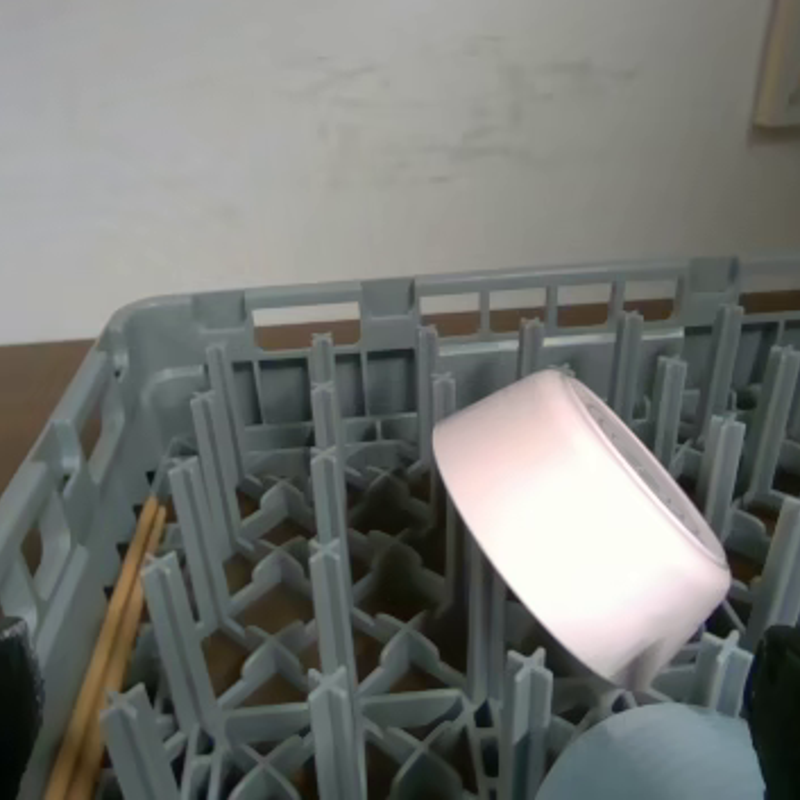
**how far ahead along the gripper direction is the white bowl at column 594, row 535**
0.110 m

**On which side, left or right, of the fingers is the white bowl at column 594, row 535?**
right

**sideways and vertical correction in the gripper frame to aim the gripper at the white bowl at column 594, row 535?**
right 0.063 m / down 0.060 m

